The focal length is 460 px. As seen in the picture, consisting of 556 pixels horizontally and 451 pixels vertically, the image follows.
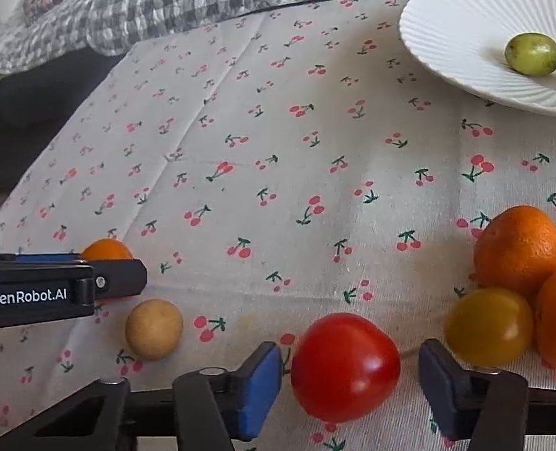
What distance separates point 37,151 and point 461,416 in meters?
0.90

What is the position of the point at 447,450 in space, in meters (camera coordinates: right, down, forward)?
(0.055, 0.077, 0.135)

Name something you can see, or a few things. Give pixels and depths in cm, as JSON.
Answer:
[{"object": "yellow-green tomato", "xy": [488, 326], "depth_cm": 14.0}, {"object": "loose brown fruit", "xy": [154, 329], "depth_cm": 19.6}, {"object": "red tomato", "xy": [345, 366], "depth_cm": 12.1}, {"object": "green fruit", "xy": [532, 53], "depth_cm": 21.9}]

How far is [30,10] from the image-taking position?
0.80m

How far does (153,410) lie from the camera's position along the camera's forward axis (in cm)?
8.6

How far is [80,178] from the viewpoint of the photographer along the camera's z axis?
341 millimetres

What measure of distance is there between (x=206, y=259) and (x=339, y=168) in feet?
0.28

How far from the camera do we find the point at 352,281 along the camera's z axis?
7.66 inches

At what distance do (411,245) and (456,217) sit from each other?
0.03 metres

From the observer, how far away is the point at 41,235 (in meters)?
0.31

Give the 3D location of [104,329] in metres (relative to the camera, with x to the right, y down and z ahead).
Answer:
(-0.094, 0.054, 0.230)

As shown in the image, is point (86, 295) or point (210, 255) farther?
point (210, 255)

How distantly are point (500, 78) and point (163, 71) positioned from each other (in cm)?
31.6

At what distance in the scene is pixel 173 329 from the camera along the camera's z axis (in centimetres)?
20.1

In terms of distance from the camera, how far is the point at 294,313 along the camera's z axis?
0.20 meters

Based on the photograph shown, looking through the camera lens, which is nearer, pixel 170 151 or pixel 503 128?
pixel 503 128

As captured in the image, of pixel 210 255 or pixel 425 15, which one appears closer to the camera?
pixel 210 255

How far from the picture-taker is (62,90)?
62.4cm
